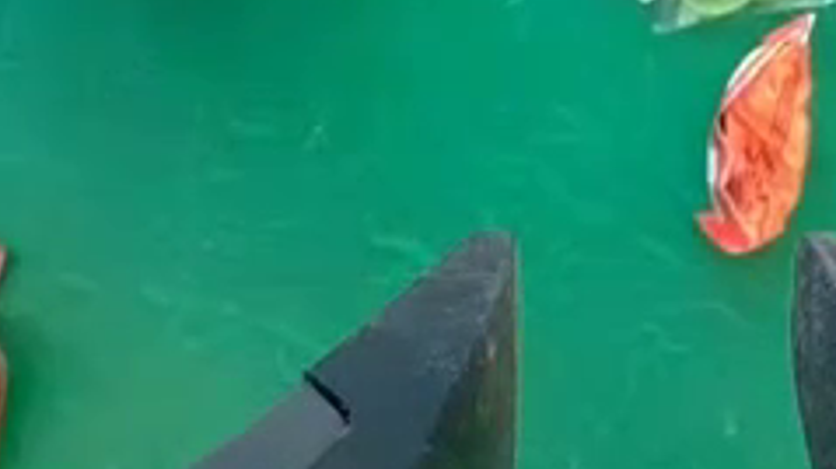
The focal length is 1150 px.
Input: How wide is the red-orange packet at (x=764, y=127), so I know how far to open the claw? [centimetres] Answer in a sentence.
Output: The red-orange packet at (x=764, y=127) has a width of 3.1 cm.
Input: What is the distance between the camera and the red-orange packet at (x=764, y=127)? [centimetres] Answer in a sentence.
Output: The depth of the red-orange packet at (x=764, y=127) is 36.4 cm.
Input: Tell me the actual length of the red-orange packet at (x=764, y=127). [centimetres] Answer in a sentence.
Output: The longest side of the red-orange packet at (x=764, y=127) is approximately 7.6 cm.
